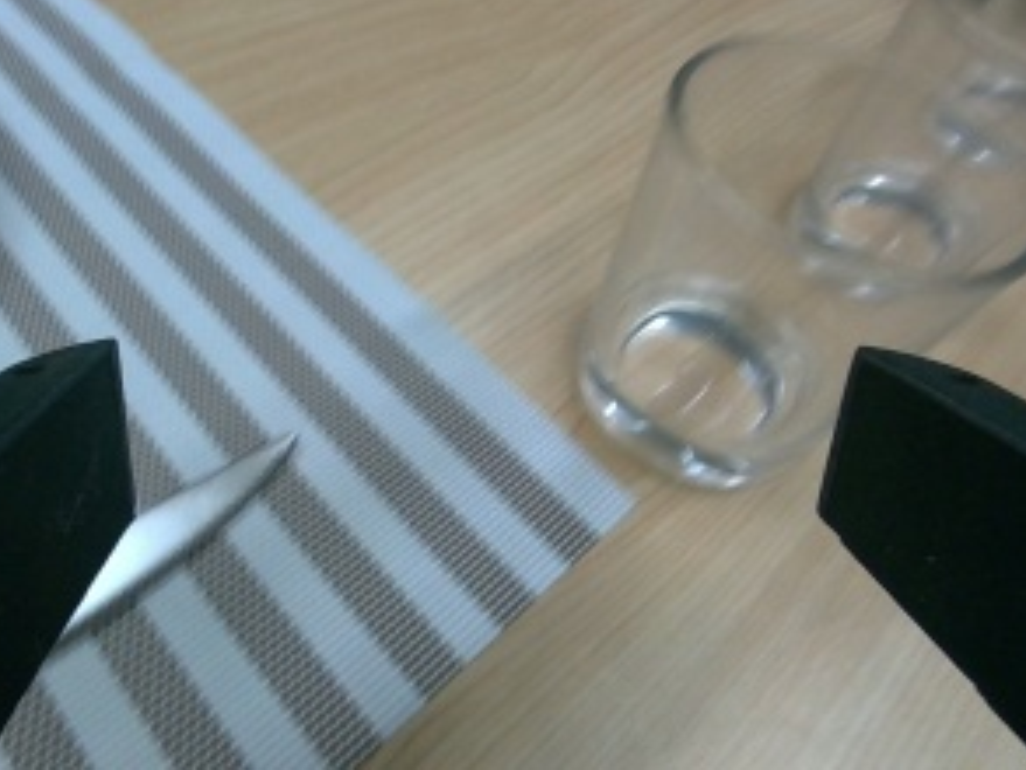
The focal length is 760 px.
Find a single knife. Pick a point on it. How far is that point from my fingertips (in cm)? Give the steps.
Where the fingertips would meet: pixel (471, 400), depth: about 11.4 cm
Single knife: pixel (180, 523), depth: about 17.0 cm
Ahead = object depth - fingertip depth = 17.0 - 11.4 = 5.6 cm
Right of the fingertips: about -6.0 cm
Down from the fingertips: about 3.1 cm
Distance = sqrt(ahead^2 + right^2 + down^2) = sqrt(5.6^2 + (-6.0)^2 + 3.1^2) = 8.8 cm
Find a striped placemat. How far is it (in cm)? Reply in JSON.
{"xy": [243, 334], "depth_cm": 20.7}
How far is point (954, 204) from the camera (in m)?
0.161
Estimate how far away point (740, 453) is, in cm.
17.5
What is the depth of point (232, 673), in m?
0.156
